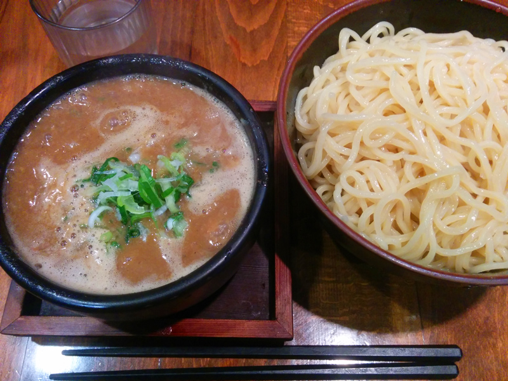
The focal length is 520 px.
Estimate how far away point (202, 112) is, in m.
0.304
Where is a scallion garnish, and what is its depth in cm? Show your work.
Pixel: (141, 195)
Edges: (84, 225), (212, 164)
Apparent size = sqrt((212 - 84)^2 + (225 - 164)^2) = 142 px
True size: about 7.4 cm
Depth = focal length * true size / apparent size = 520 * 7.4 / 142 = 27.1 cm
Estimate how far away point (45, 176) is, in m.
0.284
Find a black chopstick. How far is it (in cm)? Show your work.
Pixel: (293, 352)
Edges: (61, 352), (461, 352)
Apparent size = 461 - 61 = 400 px
True size: about 22.2 cm
Depth = focal length * true size / apparent size = 520 * 22.2 / 400 = 28.9 cm
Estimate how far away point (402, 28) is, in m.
0.329
